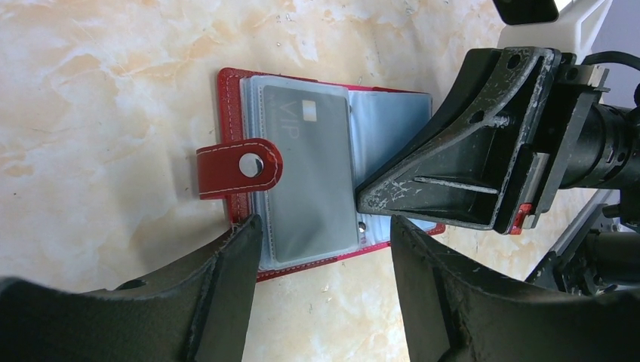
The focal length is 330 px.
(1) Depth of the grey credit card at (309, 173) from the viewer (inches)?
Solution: It's 6.6 in away.
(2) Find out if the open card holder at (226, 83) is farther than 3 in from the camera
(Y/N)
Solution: Y.
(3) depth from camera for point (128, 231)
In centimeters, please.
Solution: That's 13.0 cm.
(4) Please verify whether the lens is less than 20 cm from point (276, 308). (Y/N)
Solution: Y.
